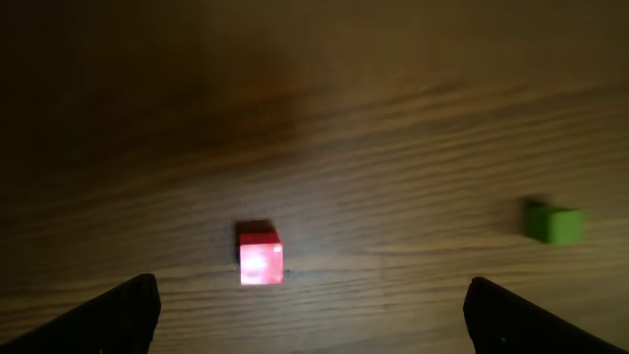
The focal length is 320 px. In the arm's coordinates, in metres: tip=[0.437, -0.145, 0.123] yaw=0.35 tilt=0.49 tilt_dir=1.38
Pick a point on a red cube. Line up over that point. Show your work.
Red cube: at (260, 245)
Where the gripper would land: (270, 218)
Error right in the picture: about -0.009 m
Error up in the picture: about -0.012 m
Picture right, in the arm's axes = (cos(yaw), sin(yaw)) = (cos(0.35), sin(0.35)) = (0.939, 0.343)
Picture up, in the arm's axes = (-sin(yaw), cos(yaw)) = (-0.343, 0.939)
Move = error right * picture right + error up * picture up = -0.009 * (0.939, 0.343) + (-0.012) * (-0.343, 0.939) = (-0.004, -0.014) m
New position = tip + move = (0.437, -0.145) + (-0.004, -0.014) = (0.433, -0.159) m
Distance to move = sqrt((-0.004)^2 + (-0.014)^2) = 0.015 m
Lined up already (within 0.02 m)? 0.015 < 0.02, so yes
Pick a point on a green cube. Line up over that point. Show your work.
Green cube: at (553, 224)
Where the gripper would land: (270, 218)
Error right in the picture: about 0.216 m
Error up in the picture: about -0.007 m
Picture right, in the arm's axes = (cos(yaw), sin(yaw)) = (cos(0.35), sin(0.35)) = (0.939, 0.343)
Picture up, in the arm's axes = (-sin(yaw), cos(yaw)) = (-0.343, 0.939)
Move = error right * picture right + error up * picture up = 0.216 * (0.939, 0.343) + (-0.007) * (-0.343, 0.939) = (0.205, 0.068) m
New position = tip + move = (0.437, -0.145) + (0.205, 0.068) = (0.642, -0.077) m
Distance to move = sqrt(0.205^2 + 0.068^2) = 0.216 m
Lined up already (within 0.02 m)? 0.216 >= 0.02, so no
